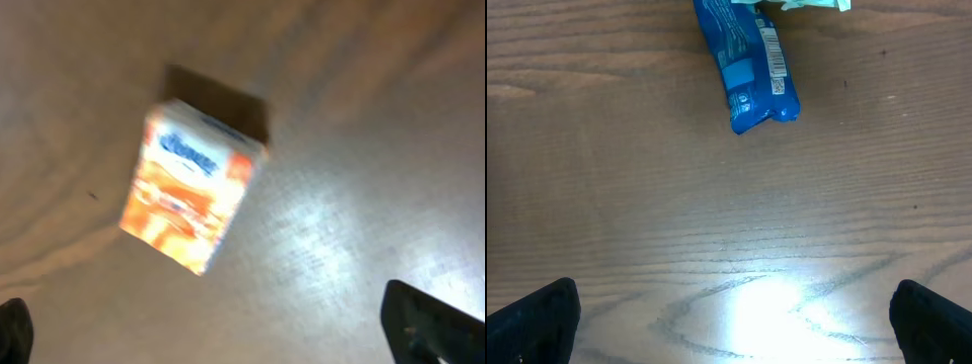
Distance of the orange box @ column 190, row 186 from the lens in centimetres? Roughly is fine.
17
